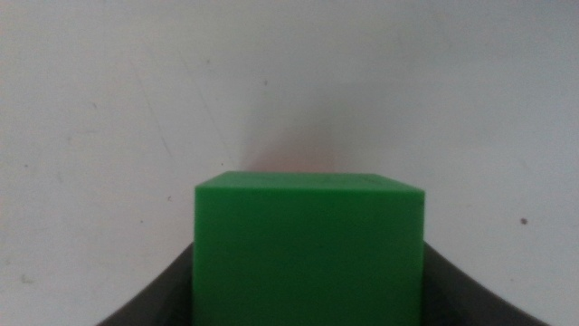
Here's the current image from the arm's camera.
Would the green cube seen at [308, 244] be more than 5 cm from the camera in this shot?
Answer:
yes
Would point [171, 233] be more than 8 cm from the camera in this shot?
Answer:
yes
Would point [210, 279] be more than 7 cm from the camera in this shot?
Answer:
yes
